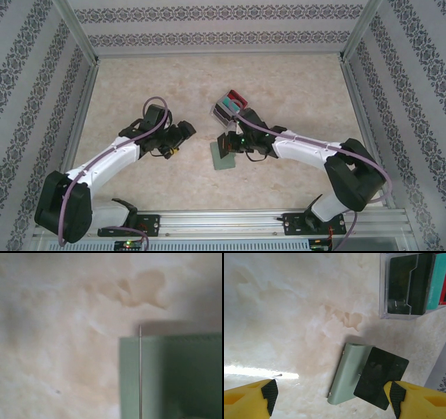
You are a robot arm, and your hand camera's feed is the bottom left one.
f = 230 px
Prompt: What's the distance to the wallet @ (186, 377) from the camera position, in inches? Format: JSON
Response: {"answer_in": 5.1}

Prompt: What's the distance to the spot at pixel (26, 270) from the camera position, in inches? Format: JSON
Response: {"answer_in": 10.2}

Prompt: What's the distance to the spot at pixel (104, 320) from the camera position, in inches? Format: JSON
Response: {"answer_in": 7.4}

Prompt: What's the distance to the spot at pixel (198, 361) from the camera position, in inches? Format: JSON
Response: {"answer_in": 4.9}

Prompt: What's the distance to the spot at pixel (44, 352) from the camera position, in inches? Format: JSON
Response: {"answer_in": 9.4}

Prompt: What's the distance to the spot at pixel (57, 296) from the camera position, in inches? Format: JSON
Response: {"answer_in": 8.9}

